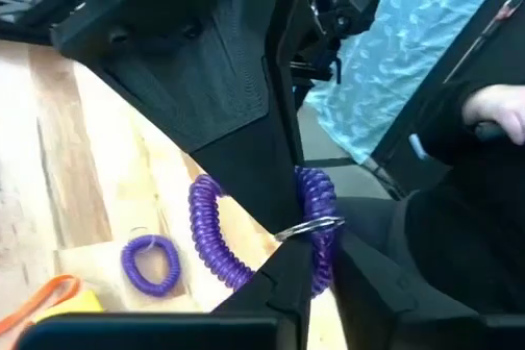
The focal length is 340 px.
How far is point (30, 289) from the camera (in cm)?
23.8
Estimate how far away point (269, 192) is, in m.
0.107
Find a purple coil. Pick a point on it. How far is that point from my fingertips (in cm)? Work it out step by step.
Where the fingertips would meet: at (319, 249), depth: about 11.0 cm
Purple coil: at (153, 290), depth: about 26.7 cm
Forward = object depth - fingertip depth = 26.7 - 11.0 = 15.7 cm
Right of the fingertips: about -11.8 cm
Down from the fingertips: about 6.0 cm
Distance = sqrt(forward^2 + right^2 + down^2) = sqrt(15.7^2 + (-11.8)^2 + 6.0^2) = 20.5 cm
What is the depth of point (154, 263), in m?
0.289
